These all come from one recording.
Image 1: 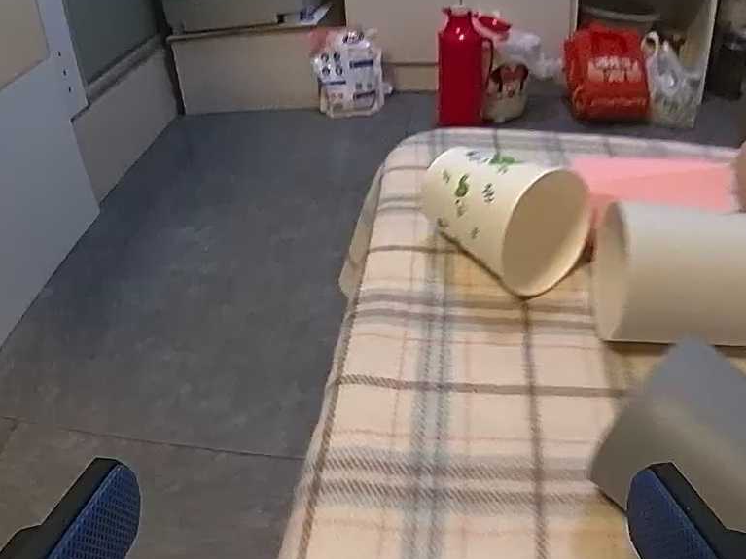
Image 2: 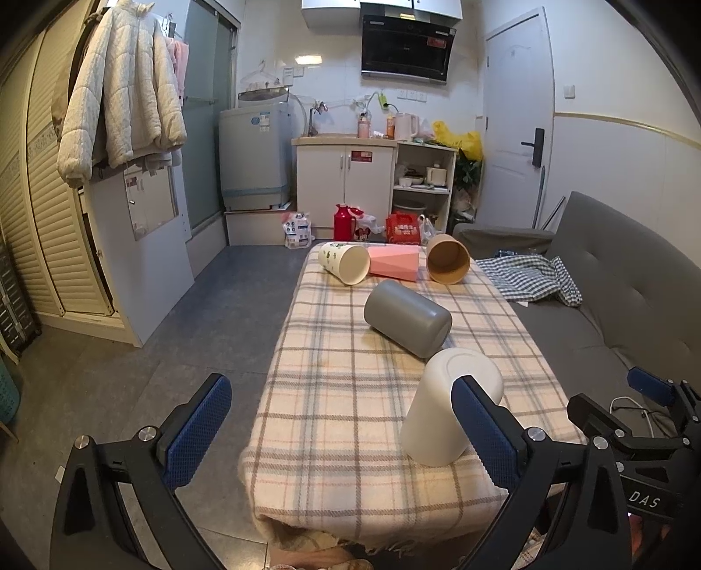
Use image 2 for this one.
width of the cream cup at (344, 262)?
9.7cm.
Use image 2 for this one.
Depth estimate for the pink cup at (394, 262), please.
48.1cm.
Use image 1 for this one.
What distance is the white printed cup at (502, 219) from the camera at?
29.0cm.
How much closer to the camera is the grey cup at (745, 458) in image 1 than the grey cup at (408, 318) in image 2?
15.1cm.
